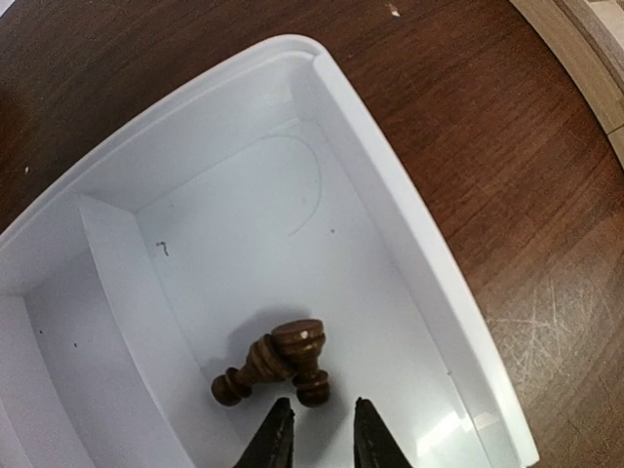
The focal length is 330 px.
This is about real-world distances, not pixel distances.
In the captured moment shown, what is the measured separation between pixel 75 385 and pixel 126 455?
0.123 feet

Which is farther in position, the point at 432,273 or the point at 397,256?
the point at 397,256

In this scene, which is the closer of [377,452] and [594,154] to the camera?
[377,452]

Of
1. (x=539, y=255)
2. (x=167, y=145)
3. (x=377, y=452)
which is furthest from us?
(x=539, y=255)

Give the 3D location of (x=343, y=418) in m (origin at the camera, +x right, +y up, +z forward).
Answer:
(0.008, -0.060, 0.101)

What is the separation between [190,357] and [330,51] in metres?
0.130

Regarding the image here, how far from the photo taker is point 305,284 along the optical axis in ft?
0.349

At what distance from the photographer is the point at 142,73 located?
0.124 meters

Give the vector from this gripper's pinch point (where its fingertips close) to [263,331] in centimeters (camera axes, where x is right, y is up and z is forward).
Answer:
(-2.0, 2.4, 1.2)

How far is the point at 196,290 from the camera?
108mm

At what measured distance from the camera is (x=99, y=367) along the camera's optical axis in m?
0.106

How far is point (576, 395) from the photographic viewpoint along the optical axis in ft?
0.327

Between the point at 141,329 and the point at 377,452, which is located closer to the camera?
the point at 377,452

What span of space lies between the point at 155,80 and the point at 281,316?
0.382 feet

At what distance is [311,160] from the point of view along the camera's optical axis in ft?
0.363

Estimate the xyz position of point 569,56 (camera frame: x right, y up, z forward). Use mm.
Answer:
(117, 88, 106)

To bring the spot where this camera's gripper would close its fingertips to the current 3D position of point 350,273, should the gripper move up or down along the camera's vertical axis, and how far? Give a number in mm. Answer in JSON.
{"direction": "up", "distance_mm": 43}

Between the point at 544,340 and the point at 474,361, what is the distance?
2.48 inches

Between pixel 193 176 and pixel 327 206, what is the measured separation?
49 mm

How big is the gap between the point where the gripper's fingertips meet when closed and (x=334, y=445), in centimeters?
1.9

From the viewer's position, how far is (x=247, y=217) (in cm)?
10.9

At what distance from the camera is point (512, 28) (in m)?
0.118

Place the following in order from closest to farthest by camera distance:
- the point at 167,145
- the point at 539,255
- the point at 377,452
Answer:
the point at 377,452, the point at 167,145, the point at 539,255

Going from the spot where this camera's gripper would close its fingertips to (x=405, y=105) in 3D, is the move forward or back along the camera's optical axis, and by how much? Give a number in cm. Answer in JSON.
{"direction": "forward", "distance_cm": 2.3}

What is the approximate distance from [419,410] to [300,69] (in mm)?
114

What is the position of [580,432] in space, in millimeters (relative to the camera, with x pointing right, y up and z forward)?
(115, -84, 97)

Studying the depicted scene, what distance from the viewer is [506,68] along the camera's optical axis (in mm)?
116
